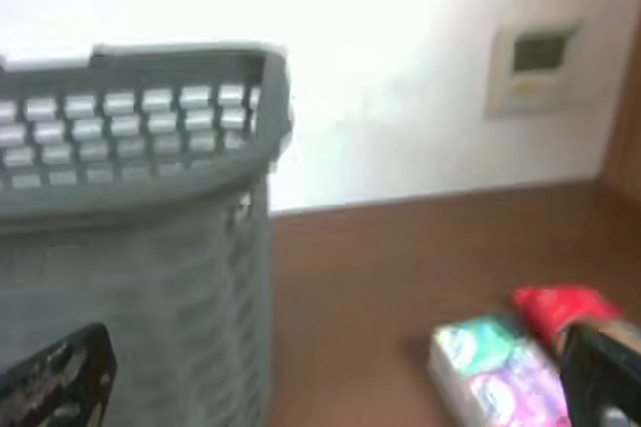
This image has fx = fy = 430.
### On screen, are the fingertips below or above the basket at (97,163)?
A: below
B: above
A: below

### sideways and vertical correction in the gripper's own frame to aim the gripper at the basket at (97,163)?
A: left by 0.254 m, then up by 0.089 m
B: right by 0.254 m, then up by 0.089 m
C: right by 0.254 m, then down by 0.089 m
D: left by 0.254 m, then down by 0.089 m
D: left by 0.254 m, then down by 0.089 m

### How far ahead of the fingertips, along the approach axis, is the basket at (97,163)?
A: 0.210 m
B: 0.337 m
B: 0.337 m

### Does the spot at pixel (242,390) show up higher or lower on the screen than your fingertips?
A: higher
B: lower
B: lower

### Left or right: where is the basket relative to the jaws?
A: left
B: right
A: left

